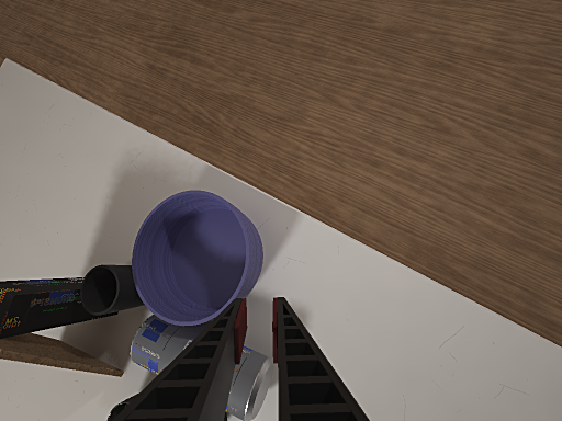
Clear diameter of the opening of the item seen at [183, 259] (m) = 0.122
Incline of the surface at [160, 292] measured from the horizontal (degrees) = 84
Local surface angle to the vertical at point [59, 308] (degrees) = 0
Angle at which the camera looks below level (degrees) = 71
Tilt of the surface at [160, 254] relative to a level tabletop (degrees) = 83
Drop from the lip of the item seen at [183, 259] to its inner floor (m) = 0.052
